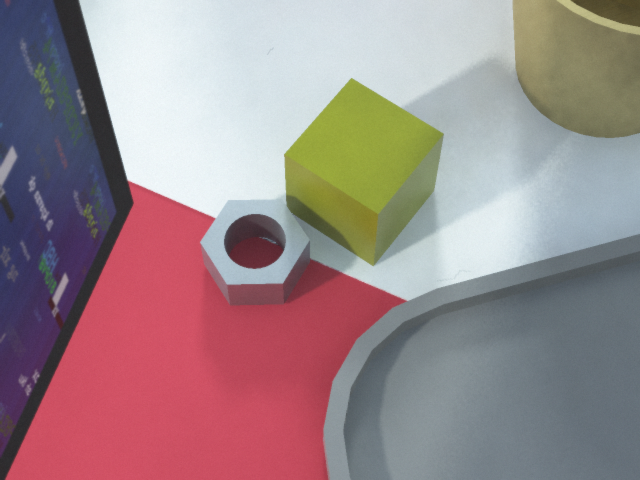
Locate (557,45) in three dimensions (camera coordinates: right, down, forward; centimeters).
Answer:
(7.9, -6.4, 40.5)

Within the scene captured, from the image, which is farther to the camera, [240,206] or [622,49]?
[240,206]

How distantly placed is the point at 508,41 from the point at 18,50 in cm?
27.9

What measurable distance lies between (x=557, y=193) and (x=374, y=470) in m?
0.124

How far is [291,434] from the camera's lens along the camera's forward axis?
401 millimetres

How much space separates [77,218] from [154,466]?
0.134m

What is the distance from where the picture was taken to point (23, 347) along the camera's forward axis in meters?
0.277

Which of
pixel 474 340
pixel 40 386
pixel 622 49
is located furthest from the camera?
pixel 474 340

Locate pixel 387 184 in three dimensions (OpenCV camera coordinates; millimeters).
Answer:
(22, -18, 399)

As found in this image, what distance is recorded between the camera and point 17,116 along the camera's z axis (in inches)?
9.34

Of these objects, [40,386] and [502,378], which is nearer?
[40,386]

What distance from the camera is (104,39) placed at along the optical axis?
47.3cm

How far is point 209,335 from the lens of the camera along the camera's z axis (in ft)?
1.367

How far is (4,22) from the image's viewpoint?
22.0cm

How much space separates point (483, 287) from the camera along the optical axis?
16.20 inches

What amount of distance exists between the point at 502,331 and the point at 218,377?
0.097 metres

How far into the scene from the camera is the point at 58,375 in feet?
1.345

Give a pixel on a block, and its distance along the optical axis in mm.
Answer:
[362, 170], 402 mm
